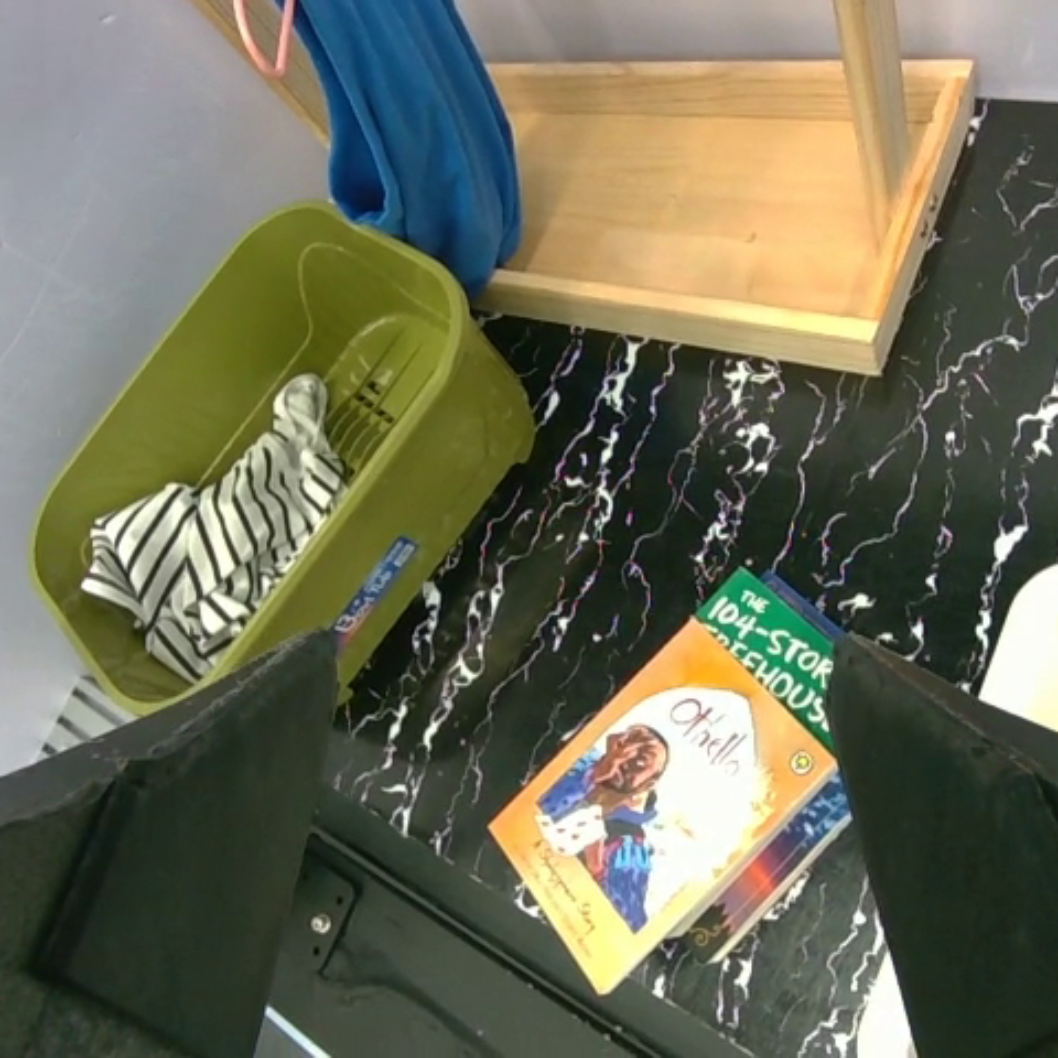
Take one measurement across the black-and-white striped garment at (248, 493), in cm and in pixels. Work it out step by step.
Real span ≈ 24.3 cm
Endpoints: (132, 616), (326, 411)
Apparent span = sqrt((326 - 132)^2 + (616 - 411)^2) = 282 px
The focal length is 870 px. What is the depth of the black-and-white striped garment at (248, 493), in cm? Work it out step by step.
Distance = focal length * real span / apparent span = 870 * 24.3 / 282 = 75.0 cm
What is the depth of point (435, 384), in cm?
57.4
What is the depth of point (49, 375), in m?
0.75
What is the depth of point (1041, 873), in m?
0.08
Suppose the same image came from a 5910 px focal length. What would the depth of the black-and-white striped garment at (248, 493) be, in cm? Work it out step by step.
Distance = focal length * real span / apparent span = 5910 * 24.3 / 282 = 509.3 cm
